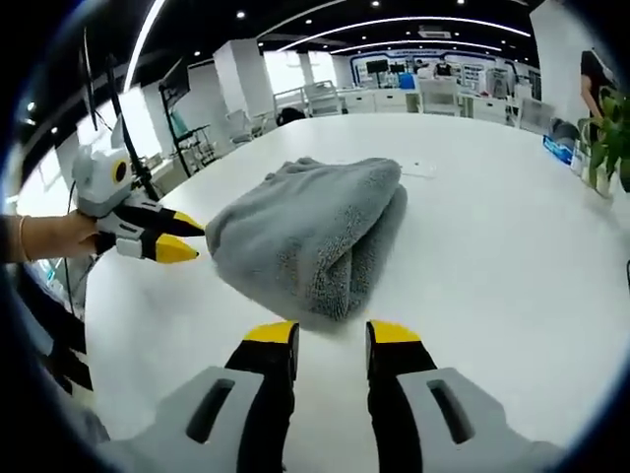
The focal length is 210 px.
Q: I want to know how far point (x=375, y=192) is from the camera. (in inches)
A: ~6.5 in
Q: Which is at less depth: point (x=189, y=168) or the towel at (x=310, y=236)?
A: the towel at (x=310, y=236)
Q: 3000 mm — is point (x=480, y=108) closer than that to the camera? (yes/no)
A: yes
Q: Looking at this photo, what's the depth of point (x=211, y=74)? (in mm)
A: ~3328 mm
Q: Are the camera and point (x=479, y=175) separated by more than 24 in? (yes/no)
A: no
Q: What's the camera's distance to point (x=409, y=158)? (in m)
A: ~0.347 m
